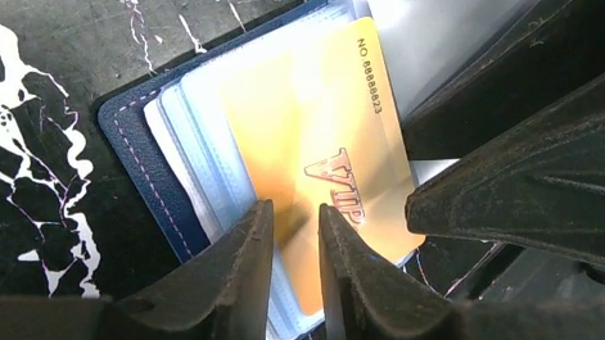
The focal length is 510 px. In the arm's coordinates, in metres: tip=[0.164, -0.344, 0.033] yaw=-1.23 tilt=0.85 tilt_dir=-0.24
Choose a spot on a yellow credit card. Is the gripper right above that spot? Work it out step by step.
Yellow credit card: pixel (311, 110)
Going straight down, the gripper lands at: (284, 210)
Error right in the image ≈ 0.008 m
Error up in the image ≈ 0.030 m
Image right, in the arm's axes = (cos(yaw), sin(yaw)) = (cos(-1.23), sin(-1.23)) = (0.334, -0.942)
Image up, in the arm's axes = (-sin(yaw), cos(yaw)) = (0.942, 0.334)
Move = error right × image right + error up × image up = 0.008 × (0.334, -0.942) + 0.030 × (0.942, 0.334) = (0.031, 0.002) m
Target = tip + move = (0.164, -0.344) + (0.031, 0.002) = (0.195, -0.342) m
Length of the move = √(0.031² + 0.002²) = 0.031 m
Lined up (within 0.02 m)? 0.031 ≥ 0.02, so no
